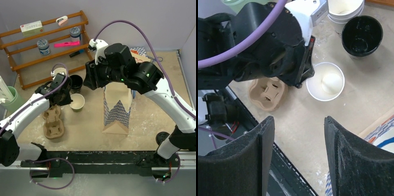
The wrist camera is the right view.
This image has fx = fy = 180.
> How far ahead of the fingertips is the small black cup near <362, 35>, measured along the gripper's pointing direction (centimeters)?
34.3 cm more.
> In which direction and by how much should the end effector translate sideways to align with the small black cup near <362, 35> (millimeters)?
163 mm right or so.
